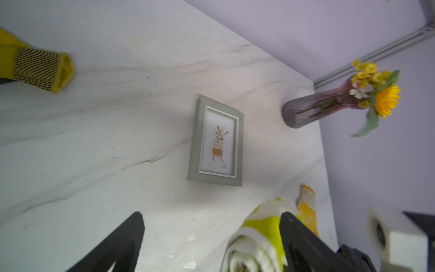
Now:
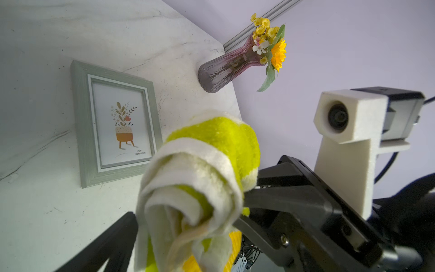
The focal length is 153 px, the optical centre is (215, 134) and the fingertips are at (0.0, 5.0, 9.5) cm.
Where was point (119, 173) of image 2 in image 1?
[209, 177]
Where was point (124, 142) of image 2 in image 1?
[216, 156]
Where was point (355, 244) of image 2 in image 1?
out of view
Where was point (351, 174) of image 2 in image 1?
out of view
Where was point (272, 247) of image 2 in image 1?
out of view
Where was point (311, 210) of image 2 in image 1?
out of view
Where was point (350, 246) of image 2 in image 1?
out of view
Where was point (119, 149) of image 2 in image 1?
[212, 160]
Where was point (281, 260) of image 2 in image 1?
out of view
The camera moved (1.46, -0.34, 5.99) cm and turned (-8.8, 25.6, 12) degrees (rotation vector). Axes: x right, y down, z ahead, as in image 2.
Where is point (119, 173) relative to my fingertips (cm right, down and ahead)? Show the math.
In image 1: (209, 177)
Lens distortion: small
With the camera's turn undone = (209, 177) rotated by (8.8, -25.6, -12) degrees = (144, 164)
Disparity in x = 144 - 119 = 25 px
Pixels from centre = 144 - 215 = -71 px
Depth = (focal length × move right - pixels from centre × move ahead) / disparity = (153 × 1.46 - (-71) × 5.99) / 25 = (223.38 - (-425.29)) / 25 = 648.67 / 25 = 25.9 cm
Right of the camera ≈ -16.4 cm
Down from the camera ≈ 6.3 cm
From the fingertips = (right, down, depth) - fingertips = (-16.4, 6.3, 25.9) - (0.0, 5.0, 9.5) = (-16.4, 1.3, 16.4) cm
Would closing now pinch that exact spot? no
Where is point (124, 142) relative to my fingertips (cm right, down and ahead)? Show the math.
In image 1: (216, 156)
Lens distortion: small
With the camera's turn undone = (216, 156) rotated by (8.8, -25.6, -12) degrees = (146, 140)
Disparity in x = 146 - 124 = 22 px
Pixels from centre = 146 - 215 = -69 px
Depth = (focal length × move right - pixels from centre × move ahead) / disparity = (153 × 1.46 - (-69) × 5.99) / 22 = (223.38 - (-413.31)) / 22 = 636.69 / 22 = 28.9 cm
Right of the camera = (x - centre x) × depth / focal length = (124 - 215) × 28.9 / 153 = -17.2 cm
Down from the camera = (y - centre y) × depth / focal length = (142 - 134) × 28.9 / 153 = 1.5 cm
From the fingertips = (right, down, depth) - fingertips = (-17.2, 1.5, 28.9) - (0.0, 5.0, 9.5) = (-17.2, -3.5, 19.4) cm
Would closing now pinch that exact spot? no
